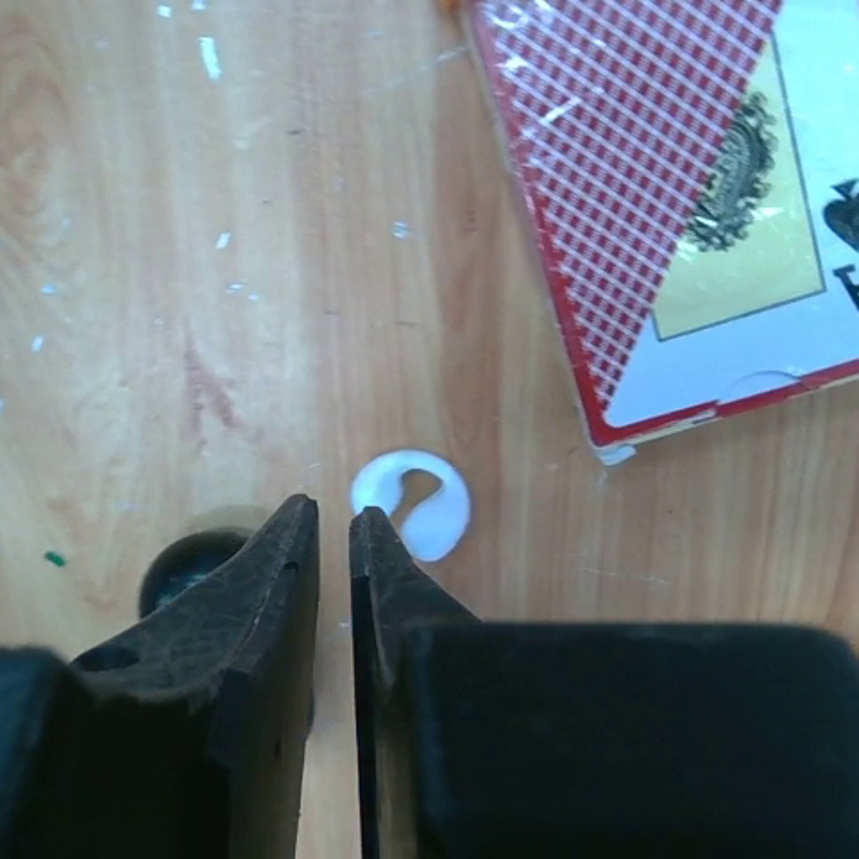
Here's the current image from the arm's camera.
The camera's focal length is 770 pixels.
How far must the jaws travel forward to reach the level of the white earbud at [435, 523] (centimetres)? Close to 1.4 centimetres.
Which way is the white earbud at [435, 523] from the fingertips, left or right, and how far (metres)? Approximately 0.023 metres to the right.
